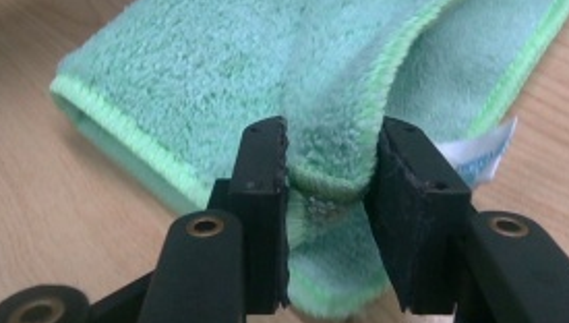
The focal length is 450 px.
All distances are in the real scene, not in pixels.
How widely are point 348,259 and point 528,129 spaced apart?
7.4 cm

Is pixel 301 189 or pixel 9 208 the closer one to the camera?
pixel 301 189

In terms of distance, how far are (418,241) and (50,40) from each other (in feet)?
0.573

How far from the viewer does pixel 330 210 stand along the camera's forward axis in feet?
0.317

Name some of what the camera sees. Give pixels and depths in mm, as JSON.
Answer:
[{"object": "white label", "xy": [485, 152], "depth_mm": 117}, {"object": "towel", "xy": [288, 36], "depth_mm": 156}]

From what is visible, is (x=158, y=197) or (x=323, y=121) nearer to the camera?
(x=323, y=121)

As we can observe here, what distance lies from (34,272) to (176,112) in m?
0.059

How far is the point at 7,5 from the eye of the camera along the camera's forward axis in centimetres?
20.3

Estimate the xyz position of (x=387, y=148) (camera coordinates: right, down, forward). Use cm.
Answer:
(2.0, -0.3, 8.7)

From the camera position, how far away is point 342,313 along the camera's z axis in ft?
0.357

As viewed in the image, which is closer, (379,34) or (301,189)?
(301,189)

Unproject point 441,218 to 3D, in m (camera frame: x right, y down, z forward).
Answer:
(0.025, 0.009, 0.071)

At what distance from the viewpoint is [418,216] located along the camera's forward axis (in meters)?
0.072

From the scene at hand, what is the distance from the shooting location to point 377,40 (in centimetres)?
13.2

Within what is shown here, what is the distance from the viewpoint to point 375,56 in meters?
0.111

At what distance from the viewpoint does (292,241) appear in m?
0.096

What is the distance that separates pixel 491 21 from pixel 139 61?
120mm

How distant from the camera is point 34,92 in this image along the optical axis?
0.169 meters
